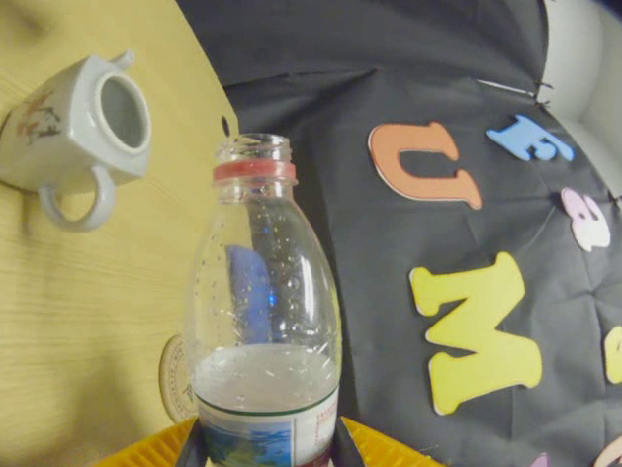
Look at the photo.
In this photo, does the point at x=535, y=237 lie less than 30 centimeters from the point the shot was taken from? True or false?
false

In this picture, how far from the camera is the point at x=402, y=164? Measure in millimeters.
845 millimeters or so.

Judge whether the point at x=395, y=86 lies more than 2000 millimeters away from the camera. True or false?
false

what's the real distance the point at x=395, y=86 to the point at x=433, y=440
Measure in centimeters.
I get 123.4 centimeters.

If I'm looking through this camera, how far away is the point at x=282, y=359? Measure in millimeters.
About 93 millimeters from the camera.

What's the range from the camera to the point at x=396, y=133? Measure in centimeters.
91.1 centimeters.

